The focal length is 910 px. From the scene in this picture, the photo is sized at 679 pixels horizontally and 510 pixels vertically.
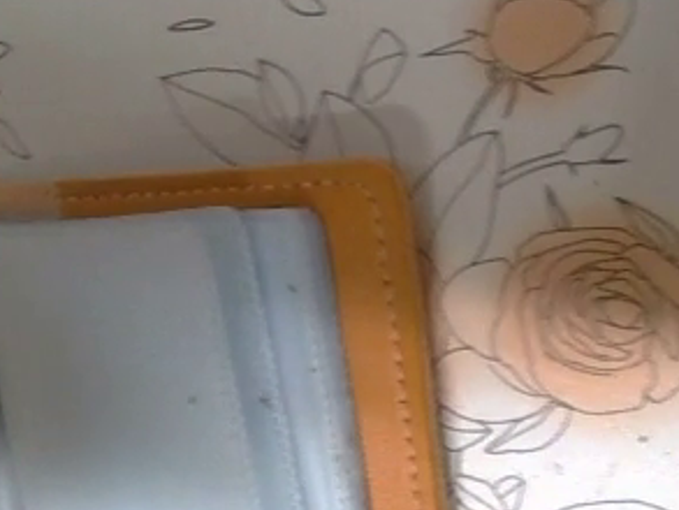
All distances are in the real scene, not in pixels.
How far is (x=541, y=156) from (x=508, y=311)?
0.022 m

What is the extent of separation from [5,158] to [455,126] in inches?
3.23

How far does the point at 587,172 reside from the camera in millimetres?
115

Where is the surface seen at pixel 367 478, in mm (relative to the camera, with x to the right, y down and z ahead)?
(4, 33, 134)

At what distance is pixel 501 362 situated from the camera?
0.415 ft

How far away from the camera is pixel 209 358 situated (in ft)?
0.435

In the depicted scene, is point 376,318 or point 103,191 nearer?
point 376,318

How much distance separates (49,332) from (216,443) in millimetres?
33

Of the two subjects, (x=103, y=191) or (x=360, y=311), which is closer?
(x=360, y=311)

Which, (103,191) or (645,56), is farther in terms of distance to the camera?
(103,191)

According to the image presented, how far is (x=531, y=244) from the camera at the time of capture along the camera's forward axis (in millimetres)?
121

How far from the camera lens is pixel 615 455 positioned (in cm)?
12.3

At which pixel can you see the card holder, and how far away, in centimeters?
(174, 379), 13.6 centimeters

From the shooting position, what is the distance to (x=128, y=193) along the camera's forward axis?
0.470 ft

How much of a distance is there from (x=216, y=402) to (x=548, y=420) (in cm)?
4.8

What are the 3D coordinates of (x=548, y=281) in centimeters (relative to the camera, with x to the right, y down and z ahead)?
(2.8, 0.4, 12.1)

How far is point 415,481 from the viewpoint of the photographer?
13.1 centimetres

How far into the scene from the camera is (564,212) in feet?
0.386
